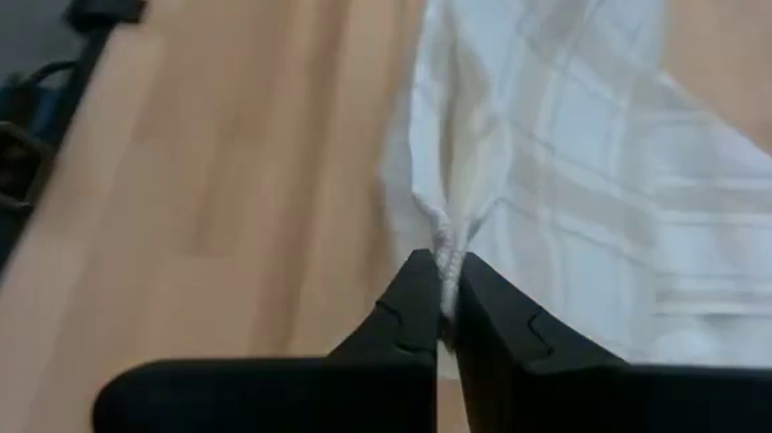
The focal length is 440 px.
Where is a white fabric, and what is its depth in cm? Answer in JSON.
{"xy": [564, 170], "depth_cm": 30.6}
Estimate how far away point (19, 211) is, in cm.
27.7
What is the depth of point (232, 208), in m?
0.300
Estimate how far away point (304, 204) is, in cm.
30.4
